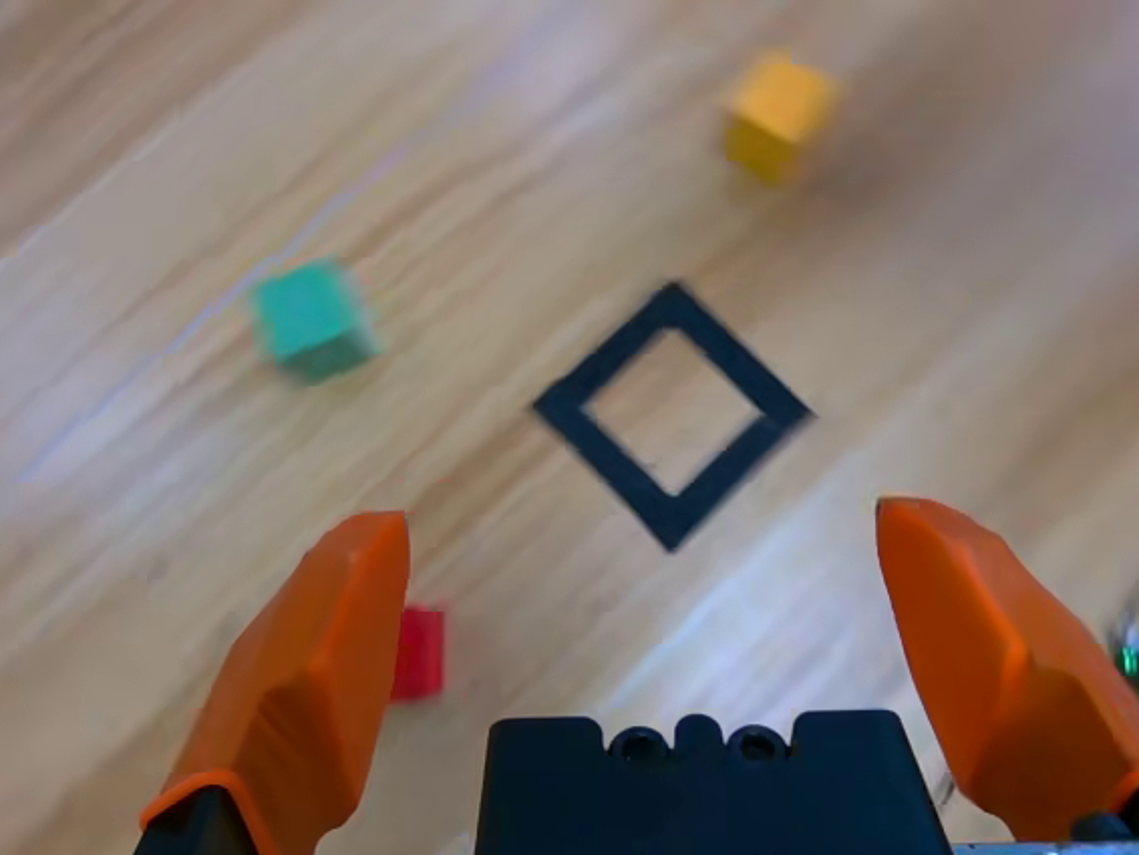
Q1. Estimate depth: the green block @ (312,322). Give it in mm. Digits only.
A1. 367

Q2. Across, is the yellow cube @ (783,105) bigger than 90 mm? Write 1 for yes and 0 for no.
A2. 0

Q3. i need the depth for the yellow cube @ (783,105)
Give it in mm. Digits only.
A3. 386

